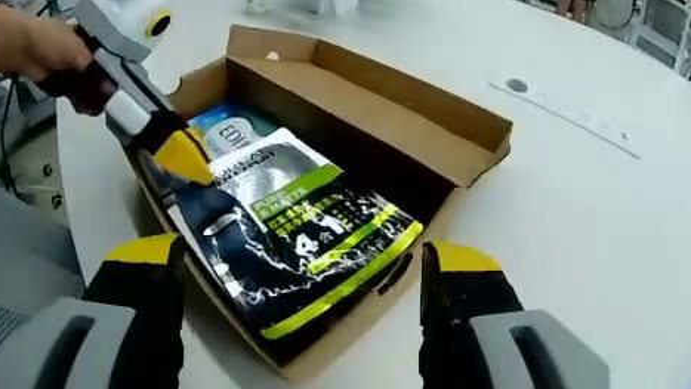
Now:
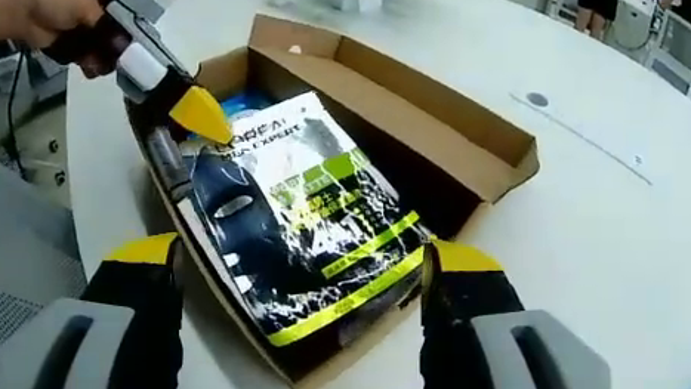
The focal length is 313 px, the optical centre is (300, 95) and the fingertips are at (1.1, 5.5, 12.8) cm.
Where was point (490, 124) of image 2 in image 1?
[466, 113]
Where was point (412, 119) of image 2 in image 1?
[387, 114]
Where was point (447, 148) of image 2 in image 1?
[422, 139]
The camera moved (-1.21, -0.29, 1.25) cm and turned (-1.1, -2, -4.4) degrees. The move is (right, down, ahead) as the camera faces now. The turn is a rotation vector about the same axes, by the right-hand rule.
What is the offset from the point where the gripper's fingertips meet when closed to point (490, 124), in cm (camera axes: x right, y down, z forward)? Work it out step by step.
Match in image 1: (466, 113)
Lens distortion: too large to triangulate
Depth ≈ 29.4 cm
Right of the camera ≈ 20.6 cm
Down from the camera ≈ 3.2 cm
From the fingertips = (right, down, depth) - fingertips = (20.6, 3.2, 29.4) - (1.1, 5.5, 12.8) = (19.5, -2.3, 16.6) cm
Would closing now pinch that exact spot? no
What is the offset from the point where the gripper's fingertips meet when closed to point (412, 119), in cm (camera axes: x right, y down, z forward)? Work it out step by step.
Match in image 1: (387, 114)
Lens distortion: too large to triangulate
Depth ≈ 30.7 cm
Right of the camera ≈ 11.4 cm
Down from the camera ≈ 2.4 cm
From the fingertips = (right, down, depth) - fingertips = (11.4, 2.4, 30.7) - (1.1, 5.5, 12.8) = (10.3, -3.1, 17.9) cm
Would closing now pinch that exact spot? no
